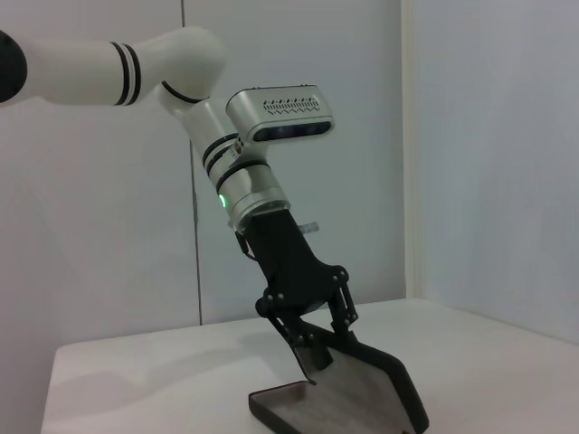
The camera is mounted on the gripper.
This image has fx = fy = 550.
> Tell me how far into the scene the point at (398, 78) sits, measured from the camera. (in inches)
Roughly 36.5 in.
> With the point at (563, 417) as zero, what's the depth of the point at (328, 24) in inches?
Roughly 14.7 in farther from the camera.
> When you look at this picture and think about how far things are from the camera, which would you say is nearer, the point at (380, 362) or the point at (156, 191)?
The point at (380, 362) is nearer.
> Camera-to-point at (412, 270) range in inches?
Around 38.3 in.
> Please report the distance between the lens and the point at (217, 254). (in inches)
The point at (217, 254) sits about 33.0 in away.
> Distance of the point at (156, 191) relative to the point at (328, 24) in inches?
Somewhere around 14.7 in.
